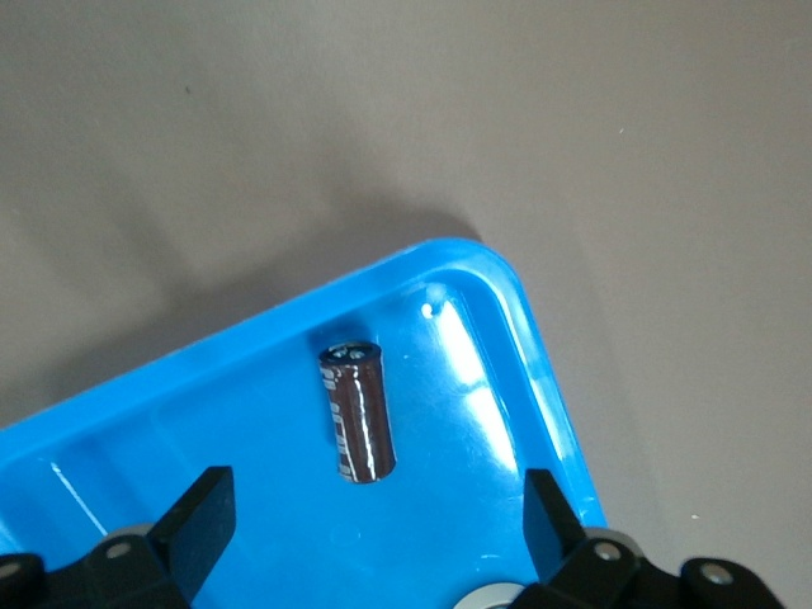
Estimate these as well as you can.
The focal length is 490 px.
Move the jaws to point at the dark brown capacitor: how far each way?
left: 14 millimeters, up: 11 millimeters

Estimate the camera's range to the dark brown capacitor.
about 221 millimeters

